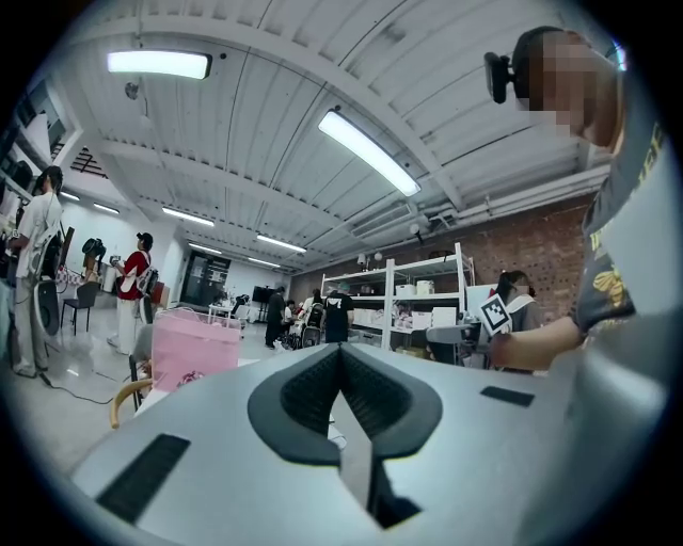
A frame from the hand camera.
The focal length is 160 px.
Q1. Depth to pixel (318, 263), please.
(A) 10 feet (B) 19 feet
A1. (B) 19 feet

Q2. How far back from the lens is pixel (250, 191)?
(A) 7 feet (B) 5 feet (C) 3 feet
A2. (A) 7 feet

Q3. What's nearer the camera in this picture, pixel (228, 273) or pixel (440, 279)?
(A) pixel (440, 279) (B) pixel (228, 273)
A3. (A) pixel (440, 279)

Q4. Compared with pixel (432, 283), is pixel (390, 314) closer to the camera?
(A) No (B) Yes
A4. (A) No

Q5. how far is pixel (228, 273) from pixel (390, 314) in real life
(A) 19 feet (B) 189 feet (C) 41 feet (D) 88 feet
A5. (A) 19 feet

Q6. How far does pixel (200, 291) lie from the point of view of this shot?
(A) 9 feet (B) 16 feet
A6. (B) 16 feet

